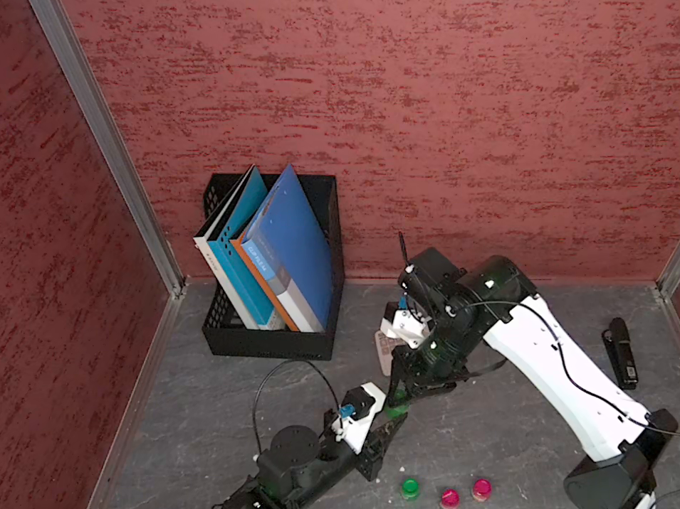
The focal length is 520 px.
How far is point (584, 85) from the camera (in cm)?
89.5
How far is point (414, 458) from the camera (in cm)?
94.8
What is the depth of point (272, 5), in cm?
80.2
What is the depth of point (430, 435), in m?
0.979
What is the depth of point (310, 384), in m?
1.053
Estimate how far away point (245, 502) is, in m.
0.625
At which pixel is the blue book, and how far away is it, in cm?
(285, 238), 92.4 cm
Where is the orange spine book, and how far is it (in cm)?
(290, 324), 102.0 cm
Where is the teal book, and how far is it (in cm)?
(224, 250), 88.8 cm
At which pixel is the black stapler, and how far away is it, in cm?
(616, 338), 110.1 cm
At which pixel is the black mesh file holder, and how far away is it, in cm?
(226, 333), 109.7 cm
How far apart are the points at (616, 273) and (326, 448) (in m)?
0.893
